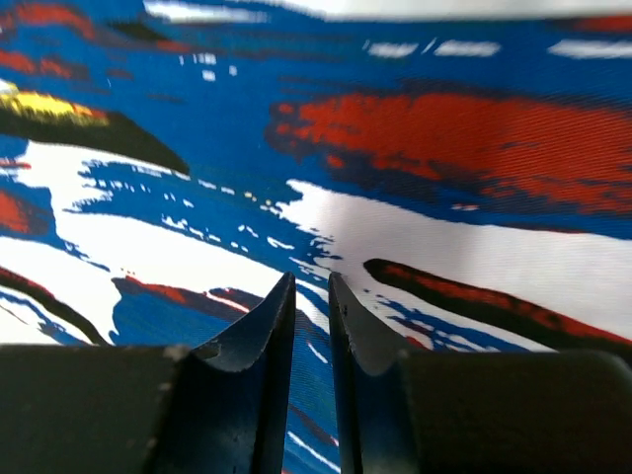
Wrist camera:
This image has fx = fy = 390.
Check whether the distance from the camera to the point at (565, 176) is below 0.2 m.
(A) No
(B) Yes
(B)
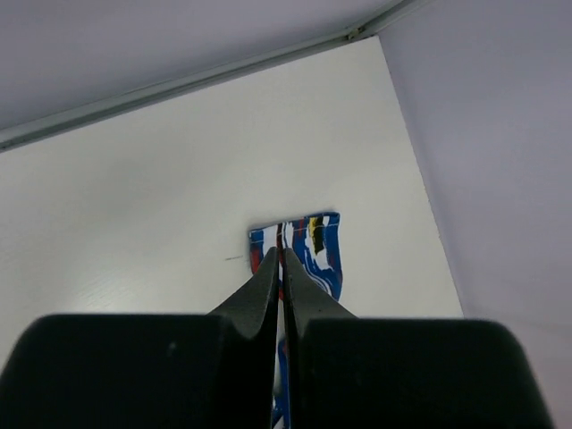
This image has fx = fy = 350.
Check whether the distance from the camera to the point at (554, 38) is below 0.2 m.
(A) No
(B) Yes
(A)
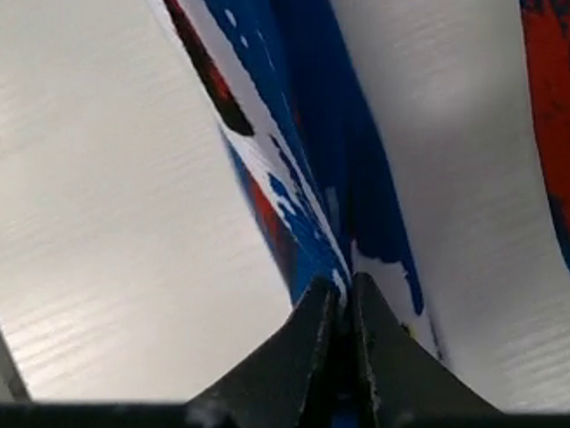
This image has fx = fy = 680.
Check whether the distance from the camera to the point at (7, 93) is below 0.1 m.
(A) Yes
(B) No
(B)
